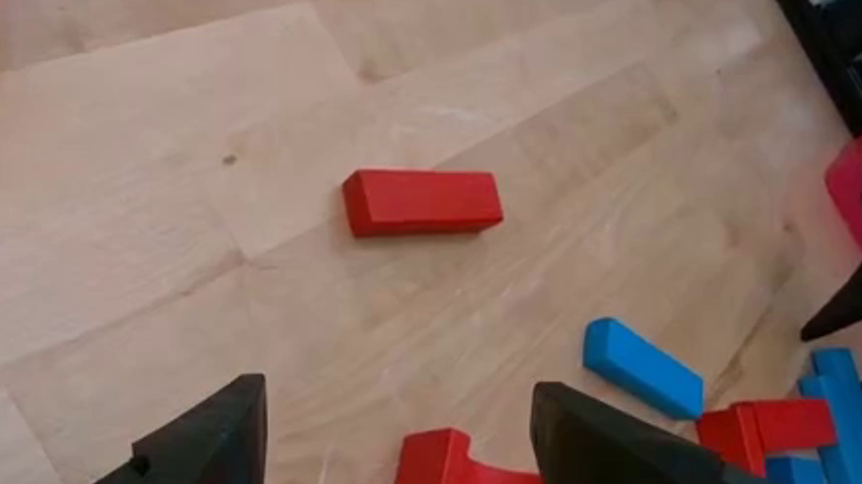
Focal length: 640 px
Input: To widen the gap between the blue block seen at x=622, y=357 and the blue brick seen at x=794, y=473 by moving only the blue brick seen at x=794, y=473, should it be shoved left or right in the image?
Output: right
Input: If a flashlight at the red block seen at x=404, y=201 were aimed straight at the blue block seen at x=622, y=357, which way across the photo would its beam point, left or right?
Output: right
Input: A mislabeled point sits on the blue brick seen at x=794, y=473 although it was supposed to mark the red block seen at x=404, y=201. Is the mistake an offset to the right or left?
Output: right
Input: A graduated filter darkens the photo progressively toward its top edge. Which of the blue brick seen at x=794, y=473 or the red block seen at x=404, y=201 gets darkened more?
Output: the red block
